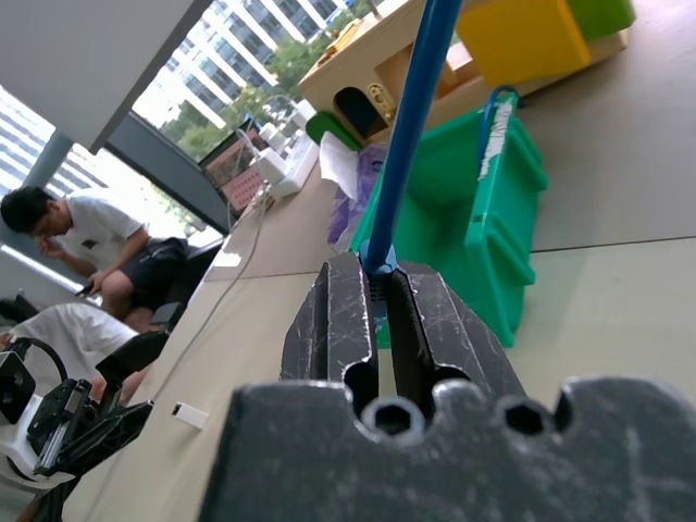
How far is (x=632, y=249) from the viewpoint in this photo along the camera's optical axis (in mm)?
258

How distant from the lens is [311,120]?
0.505 metres

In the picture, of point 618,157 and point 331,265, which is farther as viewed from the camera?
point 618,157

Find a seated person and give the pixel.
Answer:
(87, 239)

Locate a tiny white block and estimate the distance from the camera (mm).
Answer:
(190,414), 486 mm

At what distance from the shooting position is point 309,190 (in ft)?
2.417

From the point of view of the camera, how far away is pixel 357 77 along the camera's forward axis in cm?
43.5

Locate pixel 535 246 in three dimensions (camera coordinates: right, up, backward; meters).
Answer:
(0.142, 0.011, -0.309)

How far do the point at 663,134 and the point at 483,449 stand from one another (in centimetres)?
33.8

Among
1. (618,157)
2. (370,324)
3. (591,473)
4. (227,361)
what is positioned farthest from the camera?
(227,361)

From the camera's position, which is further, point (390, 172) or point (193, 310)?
point (193, 310)

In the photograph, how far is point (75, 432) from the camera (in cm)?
35.7

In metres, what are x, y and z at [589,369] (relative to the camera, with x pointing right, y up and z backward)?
(0.138, -0.059, -0.234)

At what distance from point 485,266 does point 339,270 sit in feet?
0.632

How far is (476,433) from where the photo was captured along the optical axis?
0.051m

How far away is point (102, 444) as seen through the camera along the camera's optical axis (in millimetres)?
339

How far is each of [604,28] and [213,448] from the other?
1.696ft

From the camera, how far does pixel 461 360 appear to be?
2.58 inches

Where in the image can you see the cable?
(411, 120)

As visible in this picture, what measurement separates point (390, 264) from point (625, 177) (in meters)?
0.280
